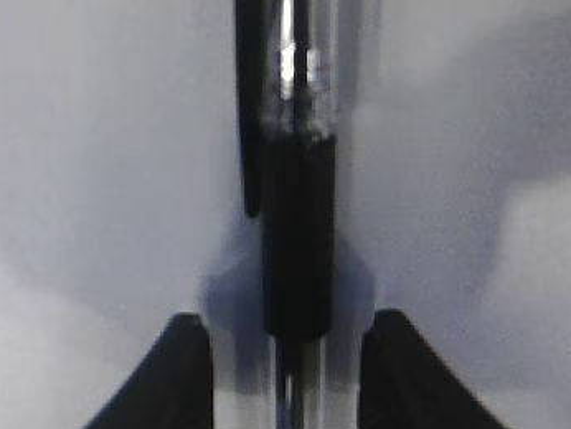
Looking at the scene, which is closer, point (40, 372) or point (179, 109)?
point (179, 109)

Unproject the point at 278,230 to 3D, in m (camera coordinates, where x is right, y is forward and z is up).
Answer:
(-0.001, 0.109, -0.002)

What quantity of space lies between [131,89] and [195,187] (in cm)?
1.6

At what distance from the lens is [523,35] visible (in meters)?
0.10

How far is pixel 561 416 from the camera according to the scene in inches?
5.06

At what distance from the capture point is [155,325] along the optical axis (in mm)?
126

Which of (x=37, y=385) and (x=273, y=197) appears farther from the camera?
(x=37, y=385)

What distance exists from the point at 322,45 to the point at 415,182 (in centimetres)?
2.5

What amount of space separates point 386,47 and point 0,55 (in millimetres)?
52

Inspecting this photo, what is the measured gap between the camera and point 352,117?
0.11 m

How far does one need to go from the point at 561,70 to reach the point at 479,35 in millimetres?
12

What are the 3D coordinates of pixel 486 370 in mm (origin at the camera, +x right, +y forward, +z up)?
(31, 126, -24)

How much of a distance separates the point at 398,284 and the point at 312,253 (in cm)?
1.7

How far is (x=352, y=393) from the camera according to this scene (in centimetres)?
12.9

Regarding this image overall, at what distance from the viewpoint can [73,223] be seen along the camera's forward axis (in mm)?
119

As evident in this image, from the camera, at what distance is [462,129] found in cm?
10.9

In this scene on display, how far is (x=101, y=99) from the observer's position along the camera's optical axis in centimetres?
11.0

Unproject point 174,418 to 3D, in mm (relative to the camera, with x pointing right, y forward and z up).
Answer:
(-12, 89, -22)

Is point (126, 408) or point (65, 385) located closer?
point (126, 408)

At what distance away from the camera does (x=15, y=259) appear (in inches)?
4.82

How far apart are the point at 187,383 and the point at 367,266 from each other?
1.38 inches
